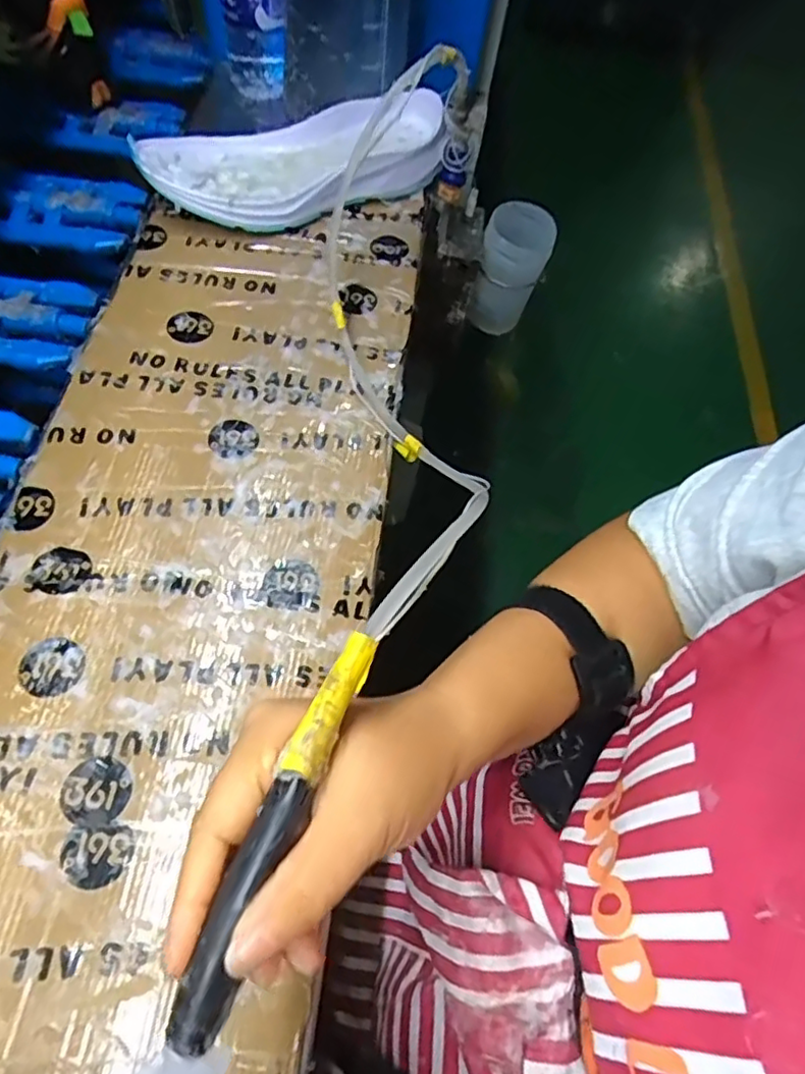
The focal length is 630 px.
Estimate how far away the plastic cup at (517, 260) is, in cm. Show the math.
Edges: (534, 204), (483, 332)
Actual span ≈ 15.6 cm
Apparent span = √((534 - 483)² + (332 - 204)²) = 138 px
Depth = focal length · actual span / apparent span = 630 · 15.6 / 138 = 71.2 cm
